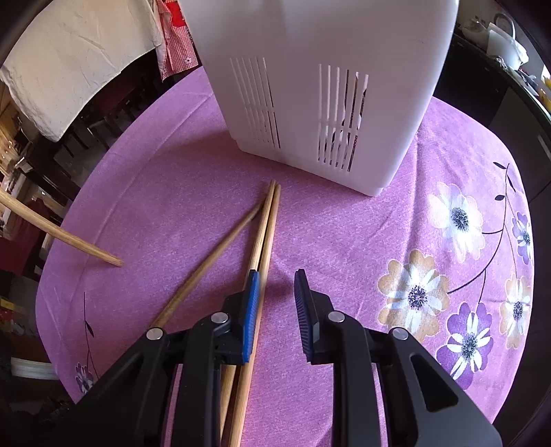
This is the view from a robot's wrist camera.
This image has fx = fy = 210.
What's the range from the camera to the point at (133, 315)? Give it in inches. No need to be exact. Just the number.
5
Please identify which of the caddy @ (310, 86) and the pink flowered cloth @ (448, 241) is nearest the camera.
caddy
Answer this for the image: the point at (434, 233) closer to the camera than the point at (413, 173)? (Y/N)
Y
The caddy @ (310, 86) to the pink flowered cloth @ (448, 241), how far? Give it in inches. No need to be exact. Just the number.
6
So how far away from us is the point at (361, 186) in this picture? Give it in inches. No need to be exact. Just the number.
6
Which is nearer to the camera, would you say: the point at (279, 247) or the point at (278, 358)?
point at (278, 358)
Let me know whether the point at (303, 141) is farther from the camera than 10in. (Y/N)
N
Estimate the distance that separates the point at (133, 315) and the point at (278, 358). Give it in inches. No need to be exact. Just the number.
5
